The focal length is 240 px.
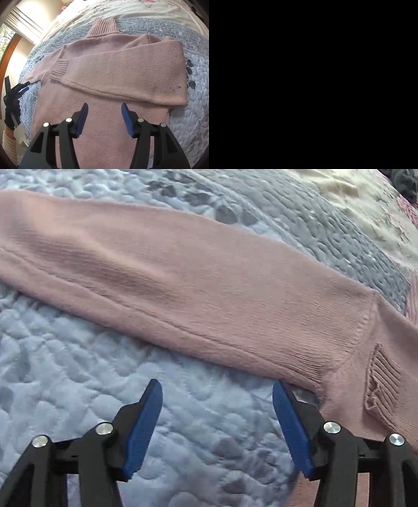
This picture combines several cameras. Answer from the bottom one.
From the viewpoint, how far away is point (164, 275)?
0.176 m

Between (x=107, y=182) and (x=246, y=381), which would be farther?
(x=107, y=182)

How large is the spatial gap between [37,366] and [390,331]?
395 millimetres

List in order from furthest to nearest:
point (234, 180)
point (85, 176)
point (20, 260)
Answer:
1. point (234, 180)
2. point (85, 176)
3. point (20, 260)

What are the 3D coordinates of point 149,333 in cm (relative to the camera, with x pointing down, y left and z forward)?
(-0.3, 4.1, 15.8)

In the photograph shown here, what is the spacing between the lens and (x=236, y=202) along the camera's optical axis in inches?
9.30

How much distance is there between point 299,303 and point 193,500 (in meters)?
0.193

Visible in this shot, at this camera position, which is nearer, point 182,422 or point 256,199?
point 182,422

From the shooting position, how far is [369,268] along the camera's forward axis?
0.295m

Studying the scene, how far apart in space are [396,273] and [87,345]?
0.486 meters

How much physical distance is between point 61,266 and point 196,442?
165 millimetres

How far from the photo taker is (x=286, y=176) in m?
0.300

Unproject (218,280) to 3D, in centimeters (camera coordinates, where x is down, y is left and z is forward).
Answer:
(-4.9, -0.8, 19.3)

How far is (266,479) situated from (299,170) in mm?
472

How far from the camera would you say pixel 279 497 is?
0.150 meters

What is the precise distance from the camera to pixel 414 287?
12.33 inches

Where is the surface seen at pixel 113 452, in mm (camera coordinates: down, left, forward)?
(39, 32, 67)

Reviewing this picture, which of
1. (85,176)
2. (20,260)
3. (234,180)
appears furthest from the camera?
(234,180)

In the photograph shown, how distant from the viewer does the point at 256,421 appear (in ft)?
0.533

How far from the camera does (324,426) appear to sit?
0.073 metres

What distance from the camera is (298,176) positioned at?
0.316m

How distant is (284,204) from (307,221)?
0.129 ft

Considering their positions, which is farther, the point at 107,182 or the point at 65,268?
the point at 107,182
